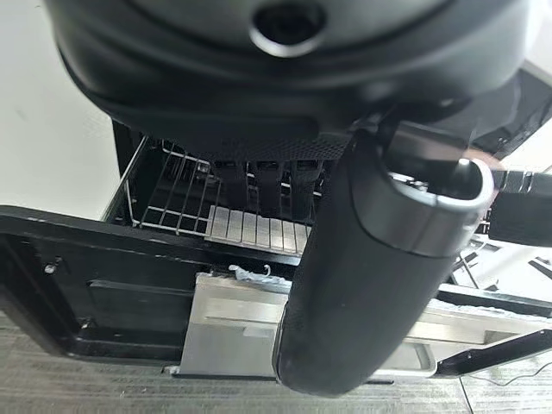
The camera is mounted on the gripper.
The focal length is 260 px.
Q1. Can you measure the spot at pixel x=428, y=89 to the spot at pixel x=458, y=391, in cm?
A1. approx. 105.8 centimeters

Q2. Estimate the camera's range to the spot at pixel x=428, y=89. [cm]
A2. approx. 4.9 centimeters

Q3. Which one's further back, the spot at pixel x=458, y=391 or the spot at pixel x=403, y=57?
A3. the spot at pixel x=458, y=391

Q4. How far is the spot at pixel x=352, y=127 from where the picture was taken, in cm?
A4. approx. 5.9 centimeters

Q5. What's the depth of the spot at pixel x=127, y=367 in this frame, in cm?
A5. approx. 53.2 centimeters

